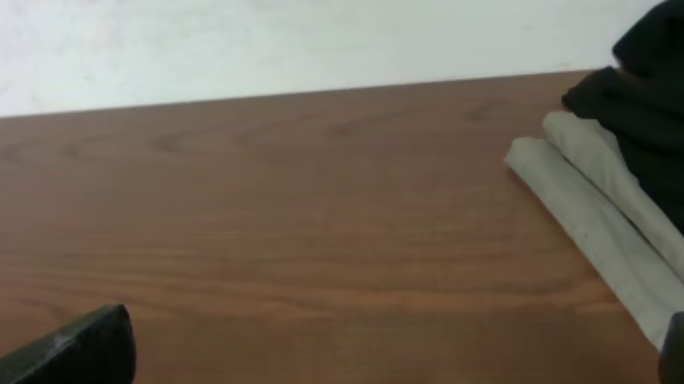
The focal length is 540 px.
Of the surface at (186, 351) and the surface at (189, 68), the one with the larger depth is the surface at (189, 68).
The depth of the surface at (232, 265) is 16 inches.
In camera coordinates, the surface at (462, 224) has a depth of 15 inches.
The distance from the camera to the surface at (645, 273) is 12 inches.
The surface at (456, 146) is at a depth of 19 inches.
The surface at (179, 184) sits 20 inches from the camera.
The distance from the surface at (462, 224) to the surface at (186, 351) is 8 inches.
